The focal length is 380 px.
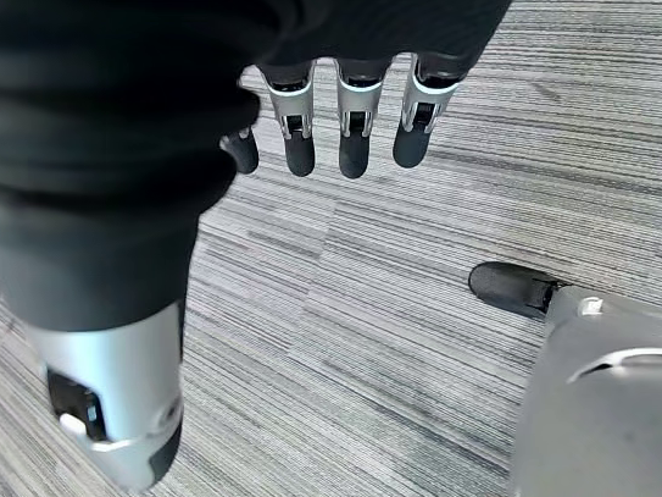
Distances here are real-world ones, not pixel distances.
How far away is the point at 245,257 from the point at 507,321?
487 millimetres

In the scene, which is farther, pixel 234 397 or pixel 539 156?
pixel 234 397

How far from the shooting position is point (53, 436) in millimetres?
1005

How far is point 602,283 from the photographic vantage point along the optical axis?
52.1cm

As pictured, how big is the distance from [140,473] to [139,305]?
0.152 feet

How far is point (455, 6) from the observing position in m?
0.078

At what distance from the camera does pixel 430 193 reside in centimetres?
62.7

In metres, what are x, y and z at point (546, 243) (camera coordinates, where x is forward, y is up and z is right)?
(0.552, 0.006, 0.301)

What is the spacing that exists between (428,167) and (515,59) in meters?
0.199

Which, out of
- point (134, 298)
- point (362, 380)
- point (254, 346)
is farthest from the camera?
point (254, 346)

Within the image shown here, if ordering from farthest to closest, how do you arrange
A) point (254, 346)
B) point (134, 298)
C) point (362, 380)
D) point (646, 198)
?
1. point (254, 346)
2. point (362, 380)
3. point (646, 198)
4. point (134, 298)

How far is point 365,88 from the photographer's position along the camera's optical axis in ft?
0.464

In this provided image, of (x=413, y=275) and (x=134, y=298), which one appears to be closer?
(x=134, y=298)

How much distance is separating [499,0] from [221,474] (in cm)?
85.6

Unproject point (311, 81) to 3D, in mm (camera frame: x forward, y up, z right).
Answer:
(149, 63, -8)

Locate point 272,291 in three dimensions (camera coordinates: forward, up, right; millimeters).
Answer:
(737, -82, -113)

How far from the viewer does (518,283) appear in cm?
53.8

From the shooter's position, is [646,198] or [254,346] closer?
[646,198]

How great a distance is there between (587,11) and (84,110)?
73.4 centimetres

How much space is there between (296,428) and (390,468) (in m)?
0.174

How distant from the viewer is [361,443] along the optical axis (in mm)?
625

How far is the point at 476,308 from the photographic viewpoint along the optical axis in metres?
0.578

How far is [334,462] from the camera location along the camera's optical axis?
64.0 cm
